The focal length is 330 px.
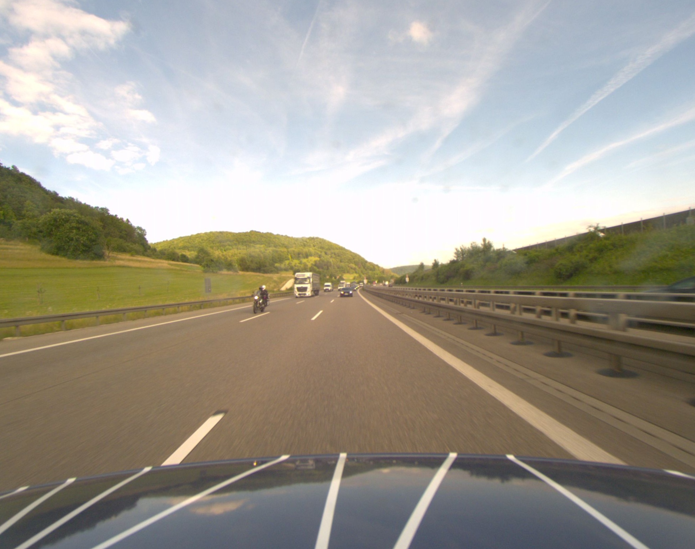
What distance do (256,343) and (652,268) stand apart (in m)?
36.1

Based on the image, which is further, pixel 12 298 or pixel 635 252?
pixel 12 298

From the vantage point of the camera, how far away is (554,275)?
43264 millimetres

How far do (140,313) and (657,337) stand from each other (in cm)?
2578

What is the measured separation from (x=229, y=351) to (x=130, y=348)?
139 inches

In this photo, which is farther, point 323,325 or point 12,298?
point 12,298

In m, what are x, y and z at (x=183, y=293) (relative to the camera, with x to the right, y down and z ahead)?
(-36.26, 4.43, 70.99)

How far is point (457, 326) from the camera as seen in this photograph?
11.5m

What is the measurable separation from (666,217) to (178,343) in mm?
48390

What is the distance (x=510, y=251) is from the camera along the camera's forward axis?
67.6m

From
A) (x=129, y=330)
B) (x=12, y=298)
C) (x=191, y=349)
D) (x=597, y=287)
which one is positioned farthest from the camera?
(x=12, y=298)

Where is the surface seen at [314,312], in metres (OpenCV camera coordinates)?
(-2.13, 2.48, 20.69)

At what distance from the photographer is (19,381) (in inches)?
249

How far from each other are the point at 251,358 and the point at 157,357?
2.60m

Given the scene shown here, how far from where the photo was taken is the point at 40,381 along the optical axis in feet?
20.6

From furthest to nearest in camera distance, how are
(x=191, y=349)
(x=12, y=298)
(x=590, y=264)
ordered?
1. (x=12, y=298)
2. (x=590, y=264)
3. (x=191, y=349)

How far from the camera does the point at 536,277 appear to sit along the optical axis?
47.0 metres

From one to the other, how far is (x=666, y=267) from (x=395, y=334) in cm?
3111

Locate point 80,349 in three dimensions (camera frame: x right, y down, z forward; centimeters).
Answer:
(-817, 230, 972)

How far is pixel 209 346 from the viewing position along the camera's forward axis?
952 centimetres

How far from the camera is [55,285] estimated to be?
6307 cm

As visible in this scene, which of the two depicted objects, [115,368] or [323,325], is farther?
[323,325]

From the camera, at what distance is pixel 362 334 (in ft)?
35.7
